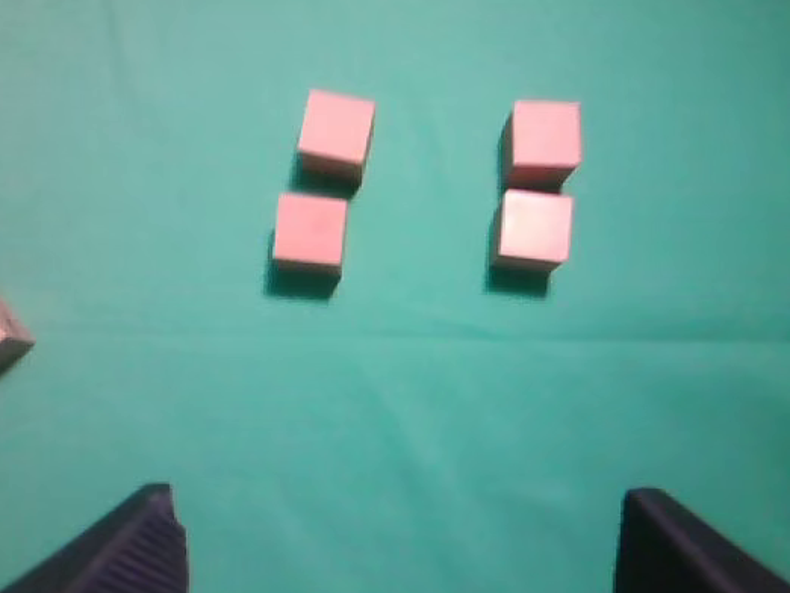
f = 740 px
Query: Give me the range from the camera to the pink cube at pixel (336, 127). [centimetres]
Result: Roughly 34 centimetres.
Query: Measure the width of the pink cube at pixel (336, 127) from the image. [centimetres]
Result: Roughly 3 centimetres.
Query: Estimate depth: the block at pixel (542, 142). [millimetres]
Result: Roughly 345 millimetres.
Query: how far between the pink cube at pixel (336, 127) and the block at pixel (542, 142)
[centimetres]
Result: Roughly 10 centimetres.
